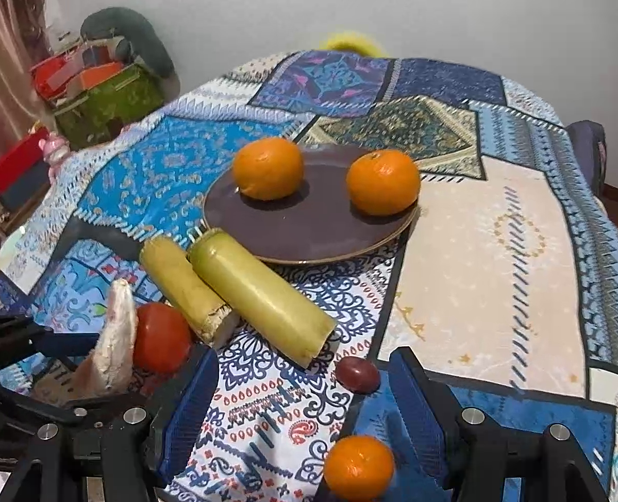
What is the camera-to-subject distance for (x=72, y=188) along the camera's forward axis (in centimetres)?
34.6

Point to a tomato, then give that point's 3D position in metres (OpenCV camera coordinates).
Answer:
[162,338], at (-0.096, 0.056, 0.186)

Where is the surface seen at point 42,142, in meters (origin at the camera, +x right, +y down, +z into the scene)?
(-0.851, -0.374, 0.714)

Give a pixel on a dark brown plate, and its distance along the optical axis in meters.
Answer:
(311, 228), 0.273 meters

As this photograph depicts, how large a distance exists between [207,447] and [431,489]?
13.4cm

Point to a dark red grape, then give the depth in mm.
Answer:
(357, 374), 175 mm

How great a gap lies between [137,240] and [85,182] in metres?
0.159

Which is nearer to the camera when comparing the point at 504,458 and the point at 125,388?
the point at 504,458

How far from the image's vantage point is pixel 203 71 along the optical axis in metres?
1.365

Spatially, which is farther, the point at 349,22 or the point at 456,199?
the point at 349,22

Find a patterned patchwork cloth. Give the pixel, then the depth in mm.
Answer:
(491, 264), 230 mm

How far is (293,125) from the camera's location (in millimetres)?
425

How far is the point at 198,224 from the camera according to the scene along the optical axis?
0.292 m

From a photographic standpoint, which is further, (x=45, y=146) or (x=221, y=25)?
(x=221, y=25)

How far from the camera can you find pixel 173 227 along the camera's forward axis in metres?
0.293

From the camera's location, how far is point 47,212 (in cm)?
34.0

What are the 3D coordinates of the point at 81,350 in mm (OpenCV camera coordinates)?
(-171, 72, 187)

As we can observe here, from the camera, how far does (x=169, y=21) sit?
1.160 meters

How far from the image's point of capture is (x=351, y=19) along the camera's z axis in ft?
3.412

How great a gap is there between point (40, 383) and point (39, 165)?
37.91 inches

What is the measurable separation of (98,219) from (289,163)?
0.821 feet
